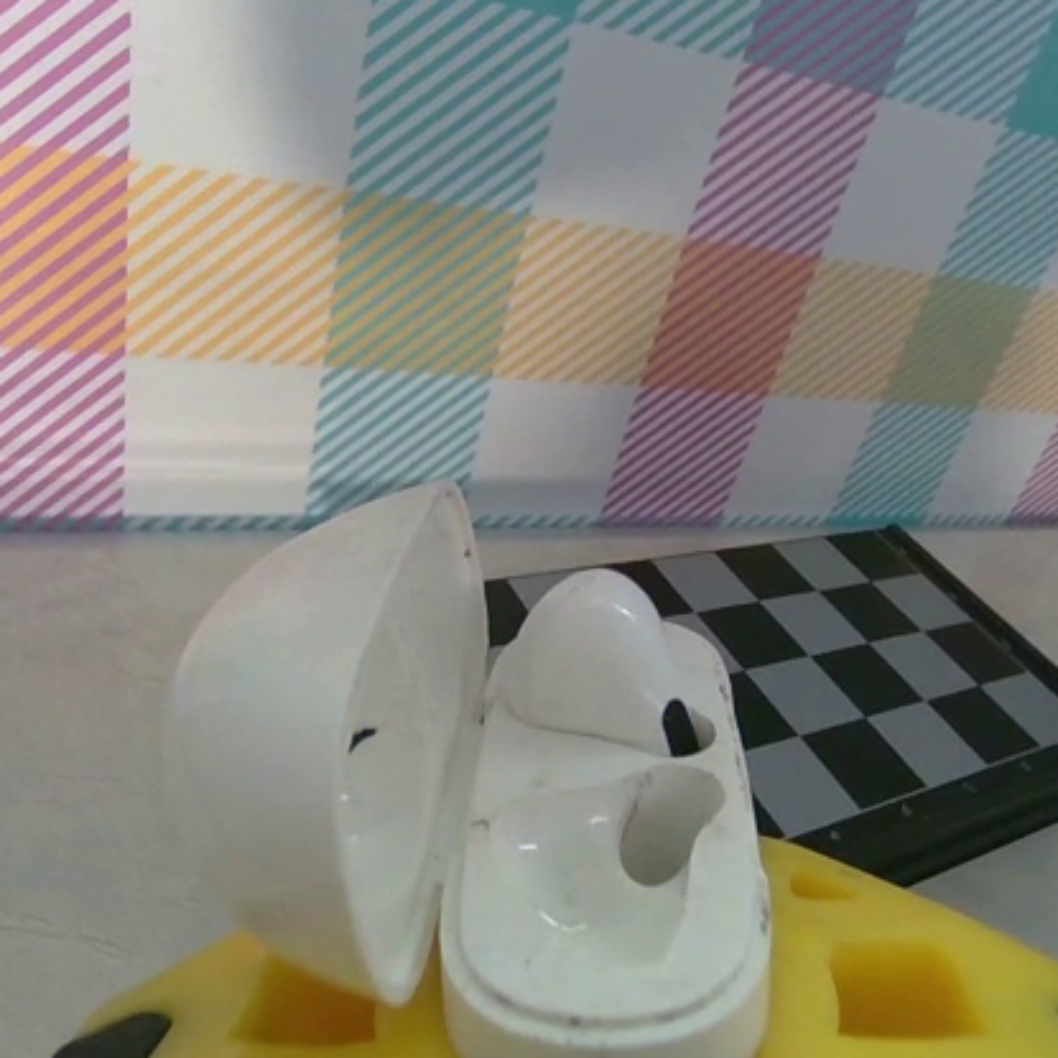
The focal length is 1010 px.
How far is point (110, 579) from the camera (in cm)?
44.3
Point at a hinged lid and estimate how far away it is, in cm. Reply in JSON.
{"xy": [325, 699], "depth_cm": 5.6}
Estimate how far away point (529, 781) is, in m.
0.07
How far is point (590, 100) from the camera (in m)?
0.46
